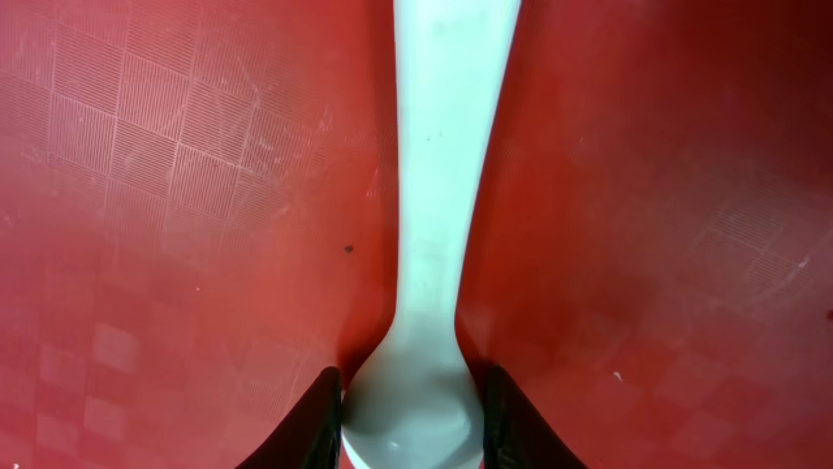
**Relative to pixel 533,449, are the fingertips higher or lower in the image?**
higher

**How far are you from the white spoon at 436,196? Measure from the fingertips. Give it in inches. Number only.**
1.8

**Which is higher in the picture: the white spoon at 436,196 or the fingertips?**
the white spoon at 436,196

